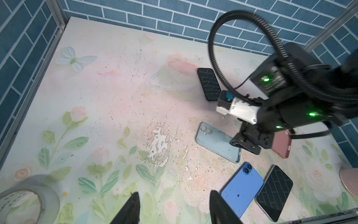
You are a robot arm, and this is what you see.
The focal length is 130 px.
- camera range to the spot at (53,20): 0.501 m
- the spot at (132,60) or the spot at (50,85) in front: the spot at (50,85)
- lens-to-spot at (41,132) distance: 0.301 m
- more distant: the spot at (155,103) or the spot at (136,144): the spot at (155,103)
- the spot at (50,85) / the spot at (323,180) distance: 0.939 m
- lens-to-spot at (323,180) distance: 0.458 m
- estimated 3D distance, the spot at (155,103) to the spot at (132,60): 0.195 m
